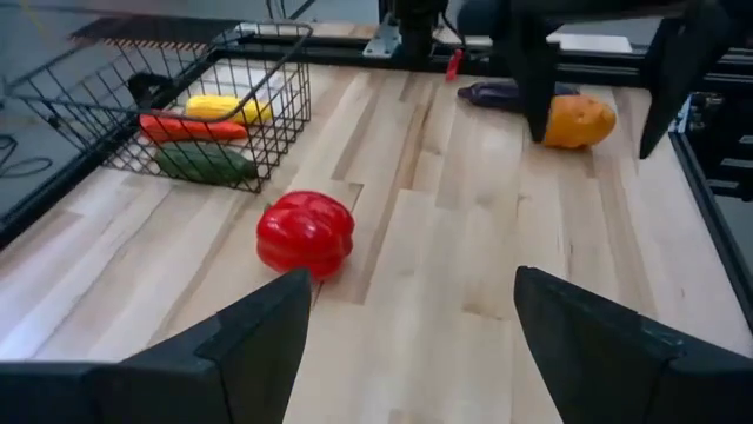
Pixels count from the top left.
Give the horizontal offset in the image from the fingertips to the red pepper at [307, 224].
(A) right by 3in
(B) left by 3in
(B) left by 3in
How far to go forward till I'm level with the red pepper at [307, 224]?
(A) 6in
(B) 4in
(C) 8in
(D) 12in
(C) 8in
